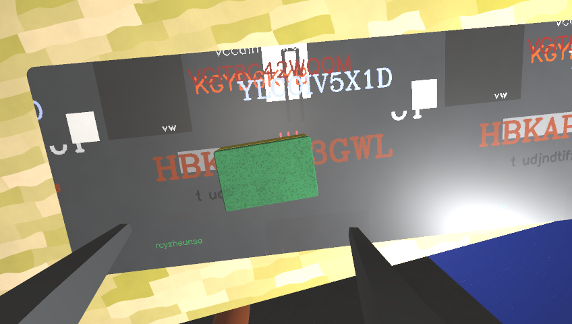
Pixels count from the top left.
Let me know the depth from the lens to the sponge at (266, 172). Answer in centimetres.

Roughly 26.9 cm.

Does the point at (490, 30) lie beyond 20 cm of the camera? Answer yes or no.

yes

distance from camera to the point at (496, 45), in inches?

The point at (496, 45) sits about 11.7 in away.

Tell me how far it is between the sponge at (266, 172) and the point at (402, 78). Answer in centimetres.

It's about 18.3 cm.

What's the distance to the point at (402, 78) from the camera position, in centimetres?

Roughly 29.8 cm from the viewpoint.

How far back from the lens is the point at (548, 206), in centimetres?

Close to 33.5 cm.

